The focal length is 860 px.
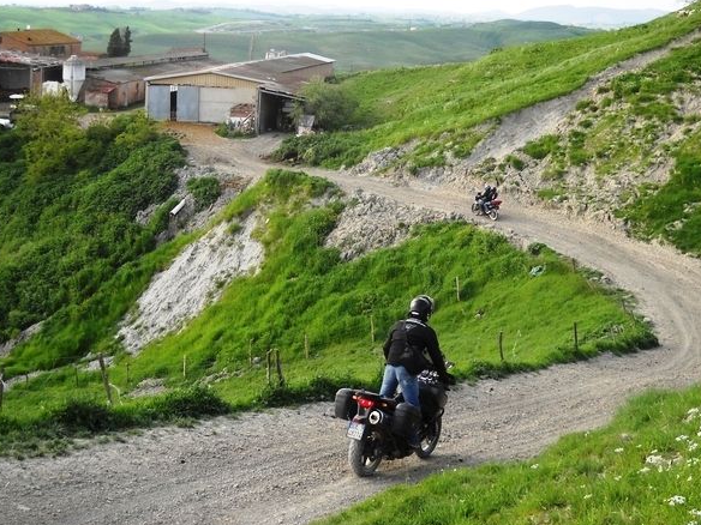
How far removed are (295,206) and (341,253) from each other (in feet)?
21.2

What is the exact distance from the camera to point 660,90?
48.0 metres

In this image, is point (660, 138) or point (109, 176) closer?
point (660, 138)

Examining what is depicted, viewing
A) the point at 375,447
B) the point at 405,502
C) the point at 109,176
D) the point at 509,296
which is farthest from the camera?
the point at 109,176

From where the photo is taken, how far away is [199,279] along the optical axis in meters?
45.6

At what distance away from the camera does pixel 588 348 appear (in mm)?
25137

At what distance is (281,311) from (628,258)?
596 inches

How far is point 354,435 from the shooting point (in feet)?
46.2

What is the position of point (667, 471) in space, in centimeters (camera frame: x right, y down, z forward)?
(376, 248, 1026)

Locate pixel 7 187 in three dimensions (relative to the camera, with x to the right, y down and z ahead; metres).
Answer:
(-24.34, -5.33, 61.15)

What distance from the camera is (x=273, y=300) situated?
40371 millimetres

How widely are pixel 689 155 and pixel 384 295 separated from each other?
16805mm

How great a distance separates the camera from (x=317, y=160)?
5608cm

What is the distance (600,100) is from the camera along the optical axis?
165 ft

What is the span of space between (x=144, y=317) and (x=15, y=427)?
2976cm

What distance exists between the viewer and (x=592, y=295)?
3189 cm

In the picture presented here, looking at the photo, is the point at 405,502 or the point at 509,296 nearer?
the point at 405,502

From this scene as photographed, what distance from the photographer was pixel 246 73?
75059 mm

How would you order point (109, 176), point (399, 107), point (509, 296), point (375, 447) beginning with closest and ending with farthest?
point (375, 447), point (509, 296), point (109, 176), point (399, 107)

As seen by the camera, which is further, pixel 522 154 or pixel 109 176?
pixel 109 176

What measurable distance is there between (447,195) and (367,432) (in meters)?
33.0

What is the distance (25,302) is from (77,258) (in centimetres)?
414

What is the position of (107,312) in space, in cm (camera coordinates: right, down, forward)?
(-1327, 272, 4705)
